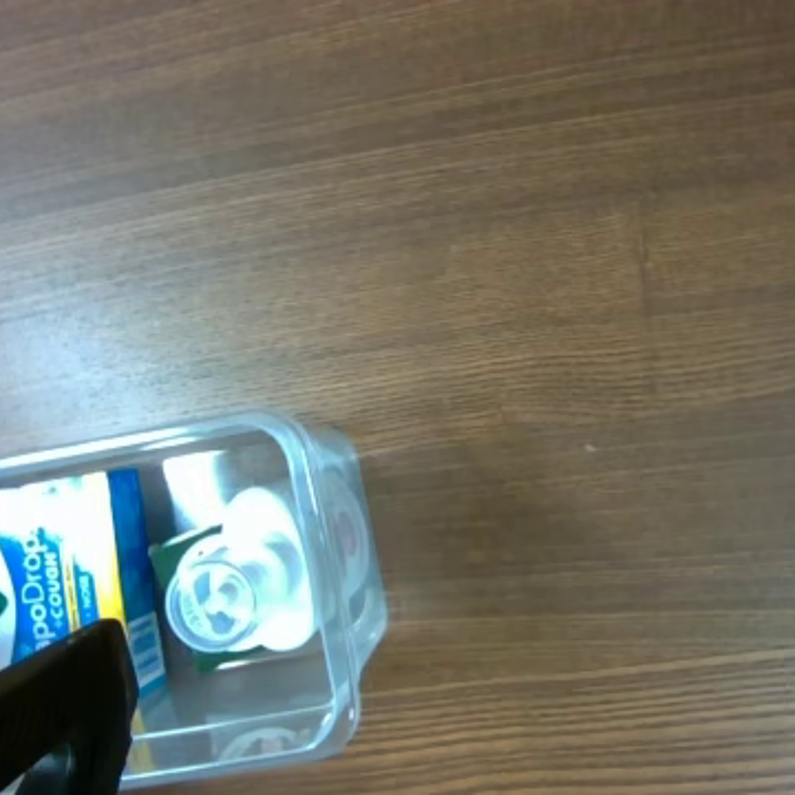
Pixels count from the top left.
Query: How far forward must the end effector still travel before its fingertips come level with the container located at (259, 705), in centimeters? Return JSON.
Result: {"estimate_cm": 19.3}
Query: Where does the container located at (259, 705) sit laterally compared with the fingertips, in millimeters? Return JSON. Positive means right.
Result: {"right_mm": -122}
